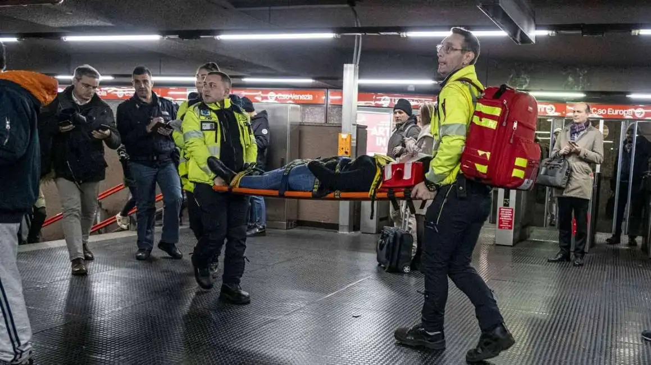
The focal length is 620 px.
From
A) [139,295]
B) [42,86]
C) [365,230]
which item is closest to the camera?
[42,86]

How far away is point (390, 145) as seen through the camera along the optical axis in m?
7.21

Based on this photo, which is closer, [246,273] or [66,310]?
[66,310]

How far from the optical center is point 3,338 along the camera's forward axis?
298cm

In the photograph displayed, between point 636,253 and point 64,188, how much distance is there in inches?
282

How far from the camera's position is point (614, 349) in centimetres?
386

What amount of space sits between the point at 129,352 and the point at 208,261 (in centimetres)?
141

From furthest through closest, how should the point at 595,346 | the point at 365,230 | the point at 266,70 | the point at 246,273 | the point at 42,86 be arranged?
the point at 266,70 > the point at 365,230 > the point at 246,273 > the point at 595,346 > the point at 42,86

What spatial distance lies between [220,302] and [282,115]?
16.8 feet

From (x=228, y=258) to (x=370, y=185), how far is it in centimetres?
128

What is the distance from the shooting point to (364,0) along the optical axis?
10016 millimetres

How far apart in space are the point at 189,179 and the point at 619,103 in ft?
41.6

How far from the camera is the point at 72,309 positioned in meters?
4.37

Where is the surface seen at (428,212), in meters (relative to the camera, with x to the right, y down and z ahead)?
(0.59, 0.17, 3.58)

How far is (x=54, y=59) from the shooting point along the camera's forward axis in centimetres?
1662

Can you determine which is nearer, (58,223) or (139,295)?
(139,295)

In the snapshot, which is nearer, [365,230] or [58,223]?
[365,230]

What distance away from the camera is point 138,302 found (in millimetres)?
4645

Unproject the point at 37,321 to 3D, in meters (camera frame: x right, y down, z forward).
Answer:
(-1.88, 0.91, 4.06)

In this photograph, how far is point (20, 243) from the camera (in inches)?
279

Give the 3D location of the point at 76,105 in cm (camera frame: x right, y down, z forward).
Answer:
(-228, -70, 568)

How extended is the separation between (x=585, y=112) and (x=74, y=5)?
6.92 m

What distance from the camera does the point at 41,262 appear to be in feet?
19.7
